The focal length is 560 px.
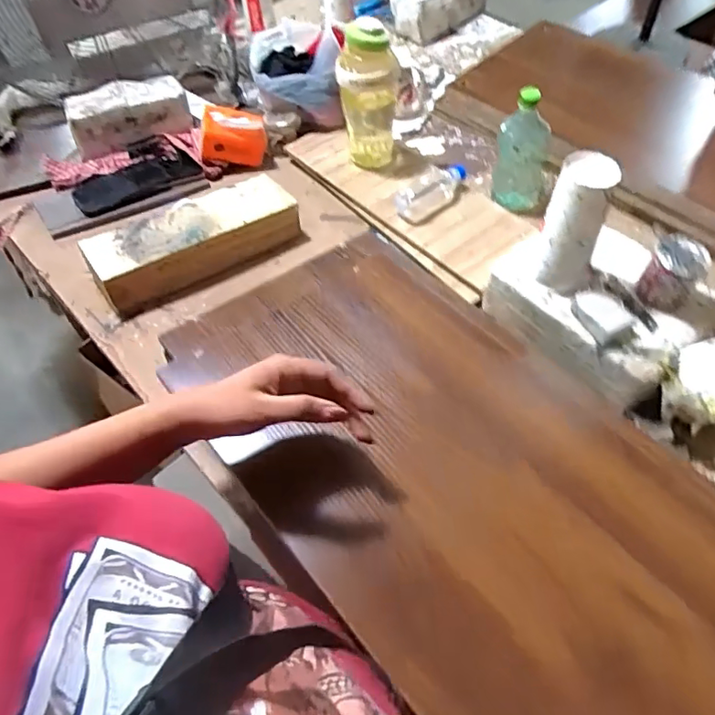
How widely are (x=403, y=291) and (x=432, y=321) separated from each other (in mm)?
65

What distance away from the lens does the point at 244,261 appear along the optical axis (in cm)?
100.2

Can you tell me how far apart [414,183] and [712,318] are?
0.528 metres

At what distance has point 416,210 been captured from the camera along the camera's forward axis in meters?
1.028

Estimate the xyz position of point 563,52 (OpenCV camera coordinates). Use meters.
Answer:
(0.430, -0.637, 1.173)

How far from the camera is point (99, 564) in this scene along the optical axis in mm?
257

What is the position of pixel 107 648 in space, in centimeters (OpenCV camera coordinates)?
(-10.3, 12.0, 23.2)

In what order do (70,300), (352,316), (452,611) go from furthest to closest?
(70,300)
(352,316)
(452,611)

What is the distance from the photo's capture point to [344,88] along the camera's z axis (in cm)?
100.6

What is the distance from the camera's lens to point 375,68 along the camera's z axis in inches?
37.88

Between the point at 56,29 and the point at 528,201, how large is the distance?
1.115 metres

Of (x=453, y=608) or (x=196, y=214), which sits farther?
(x=196, y=214)

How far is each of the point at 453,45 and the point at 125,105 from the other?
86.8cm

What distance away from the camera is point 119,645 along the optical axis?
0.237 m

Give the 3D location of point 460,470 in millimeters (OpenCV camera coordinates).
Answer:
(98, 108, 538)

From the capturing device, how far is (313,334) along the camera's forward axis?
25.49 inches

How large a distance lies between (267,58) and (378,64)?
0.344 meters

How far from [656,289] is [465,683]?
0.552m

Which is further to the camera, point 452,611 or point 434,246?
point 434,246

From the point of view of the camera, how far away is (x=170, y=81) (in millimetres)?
1165

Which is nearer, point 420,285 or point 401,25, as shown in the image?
point 420,285

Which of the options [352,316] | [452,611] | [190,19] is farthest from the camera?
[190,19]

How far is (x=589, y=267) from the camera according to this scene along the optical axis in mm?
787
